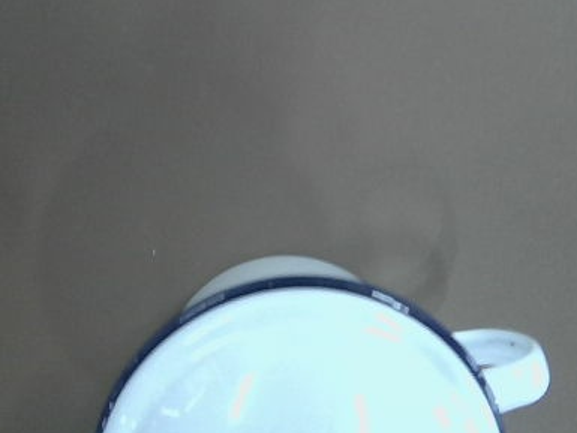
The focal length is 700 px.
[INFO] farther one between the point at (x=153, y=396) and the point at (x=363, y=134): the point at (x=363, y=134)
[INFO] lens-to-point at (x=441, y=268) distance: 286 mm
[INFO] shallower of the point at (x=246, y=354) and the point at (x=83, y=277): the point at (x=246, y=354)
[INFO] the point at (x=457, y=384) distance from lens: 170 mm
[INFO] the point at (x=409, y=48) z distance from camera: 281 mm
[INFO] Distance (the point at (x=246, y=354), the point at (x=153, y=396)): 24 mm
